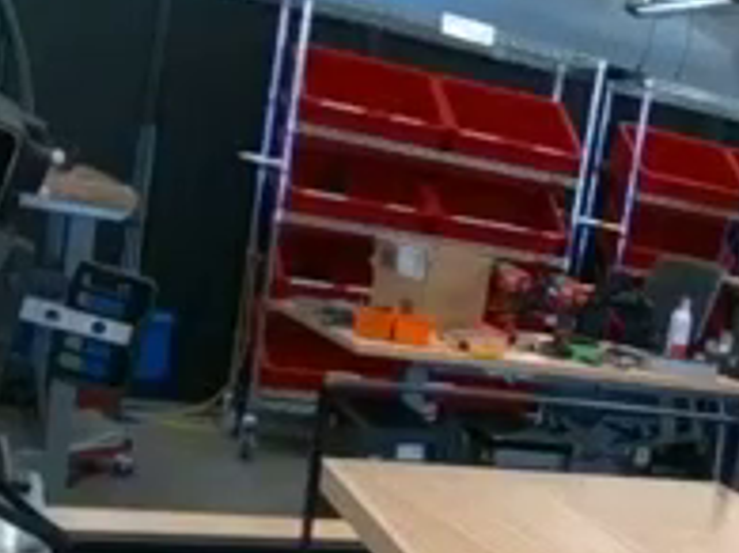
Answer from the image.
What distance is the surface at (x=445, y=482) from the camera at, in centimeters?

49.5 centimeters from the camera.

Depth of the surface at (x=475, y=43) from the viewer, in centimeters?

I'd say 443.3 centimeters.

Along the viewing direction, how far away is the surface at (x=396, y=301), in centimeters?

Close to 332.8 centimeters.

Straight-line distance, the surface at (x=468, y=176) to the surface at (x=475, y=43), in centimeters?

Roughly 49.3 centimeters in a straight line.

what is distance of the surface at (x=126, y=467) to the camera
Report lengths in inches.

About 141.2 inches.

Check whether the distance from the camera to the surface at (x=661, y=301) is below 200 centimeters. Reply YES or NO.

NO

